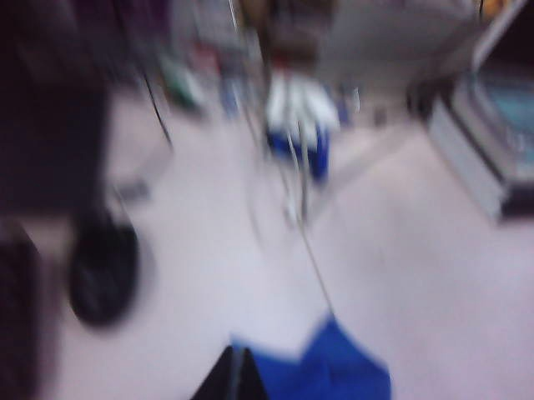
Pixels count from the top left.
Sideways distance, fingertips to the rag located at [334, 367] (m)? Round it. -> Something like 0.07 meters to the right.
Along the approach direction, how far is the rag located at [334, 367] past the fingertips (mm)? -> Still 179 millimeters.
